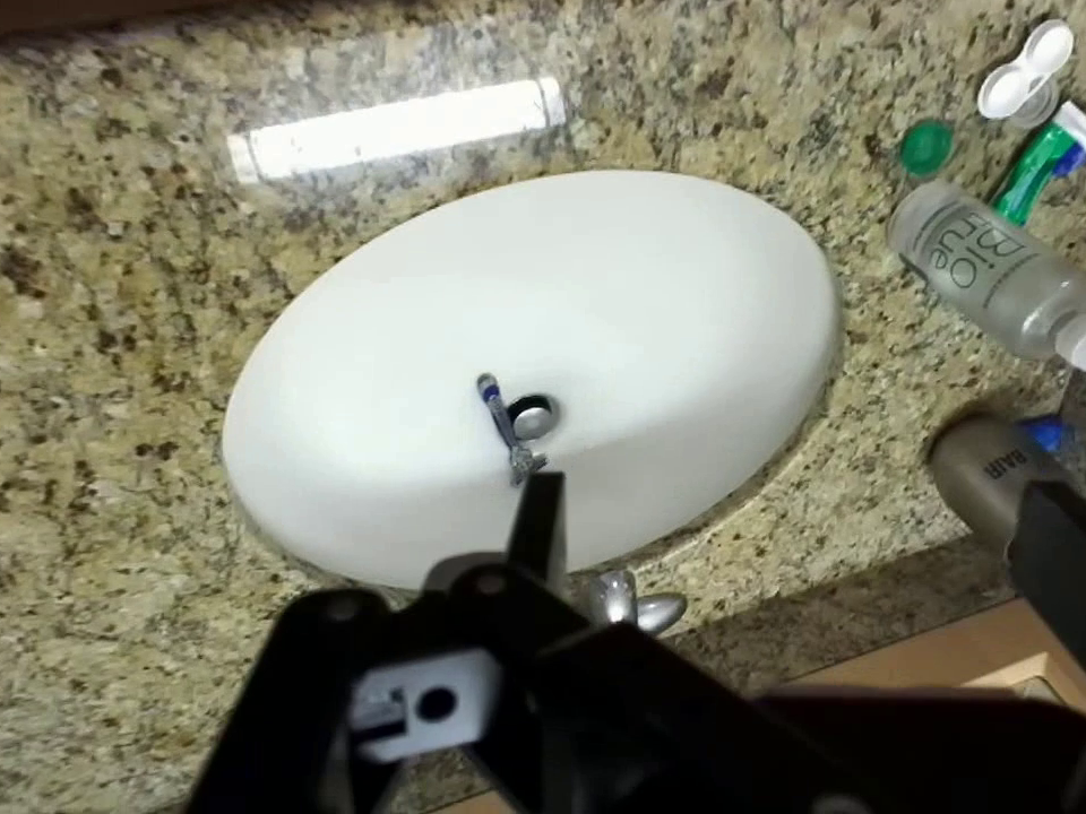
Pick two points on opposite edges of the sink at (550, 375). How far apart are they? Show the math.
True size ≈ 40.8 cm
Edge pixels: (223, 427), (842, 330)
Apparent size = √((842 − 223)² + (427 − 330)²) = 627 px
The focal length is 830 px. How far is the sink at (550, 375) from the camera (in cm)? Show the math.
Distance = focal length × true size ÷ apparent size = 830 × 40.8 ÷ 627 = 54.0 cm
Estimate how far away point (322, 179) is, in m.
0.41
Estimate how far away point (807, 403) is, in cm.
63.7
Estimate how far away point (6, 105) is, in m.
0.35
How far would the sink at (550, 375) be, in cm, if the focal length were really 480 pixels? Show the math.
Distance = focal length × true size ÷ apparent size = 480 × 40.8 ÷ 627 = 31.2 cm
